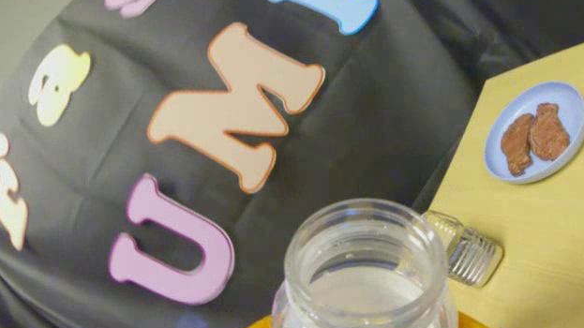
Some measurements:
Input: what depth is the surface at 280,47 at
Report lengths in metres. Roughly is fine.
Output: Estimated at 0.70 meters.
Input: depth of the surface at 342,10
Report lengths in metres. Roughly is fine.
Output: It's about 0.72 meters away.
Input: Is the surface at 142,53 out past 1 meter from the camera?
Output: nope
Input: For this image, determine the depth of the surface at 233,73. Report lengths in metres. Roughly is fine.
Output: About 0.68 meters.
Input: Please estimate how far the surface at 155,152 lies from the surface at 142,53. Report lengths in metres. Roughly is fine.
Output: Estimated: 0.30 meters.
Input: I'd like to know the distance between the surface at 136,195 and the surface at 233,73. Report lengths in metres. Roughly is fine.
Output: Approximately 0.38 meters.
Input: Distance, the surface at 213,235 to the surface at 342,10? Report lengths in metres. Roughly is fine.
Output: Straight line: 0.71 meters.
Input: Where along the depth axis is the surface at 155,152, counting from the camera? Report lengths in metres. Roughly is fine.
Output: Estimated at 0.65 meters.
